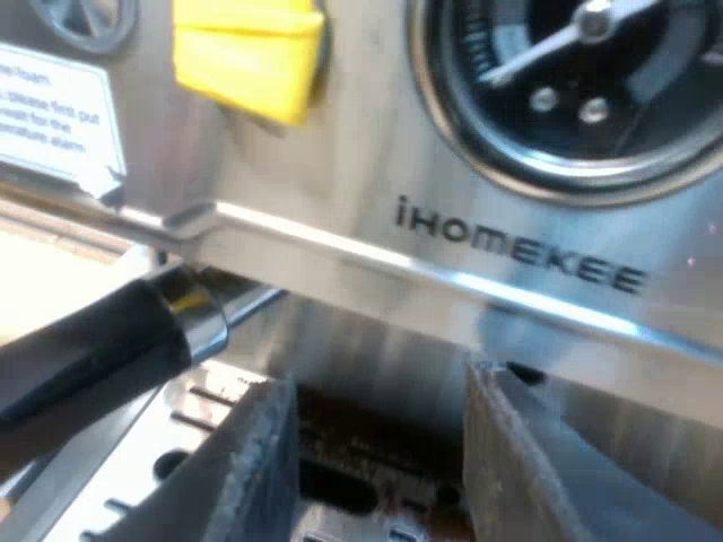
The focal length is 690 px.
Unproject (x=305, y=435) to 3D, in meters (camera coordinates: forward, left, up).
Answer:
(0.311, 0.030, -0.069)

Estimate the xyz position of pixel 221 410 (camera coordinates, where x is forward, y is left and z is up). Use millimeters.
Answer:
(316, 68, -58)

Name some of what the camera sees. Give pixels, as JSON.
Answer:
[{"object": "yellow tag", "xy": [249, 57]}, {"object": "round gauge", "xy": [576, 92]}, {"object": "white label", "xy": [58, 108]}, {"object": "espresso machine", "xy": [340, 169]}]

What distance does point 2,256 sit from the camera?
46.6 centimetres

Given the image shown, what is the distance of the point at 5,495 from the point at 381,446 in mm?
156

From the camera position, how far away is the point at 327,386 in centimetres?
32.2

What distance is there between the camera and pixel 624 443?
282mm

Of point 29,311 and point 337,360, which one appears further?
point 29,311

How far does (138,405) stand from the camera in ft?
1.032

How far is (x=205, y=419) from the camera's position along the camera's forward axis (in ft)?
1.021

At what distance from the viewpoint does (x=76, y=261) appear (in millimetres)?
468

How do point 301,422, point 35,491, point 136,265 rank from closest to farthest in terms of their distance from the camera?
1. point 35,491
2. point 301,422
3. point 136,265

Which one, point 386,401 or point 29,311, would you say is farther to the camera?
point 29,311

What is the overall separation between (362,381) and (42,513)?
138mm

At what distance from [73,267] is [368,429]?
25.9 cm

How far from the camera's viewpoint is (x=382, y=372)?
0.305m

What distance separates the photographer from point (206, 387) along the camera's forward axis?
1.065ft
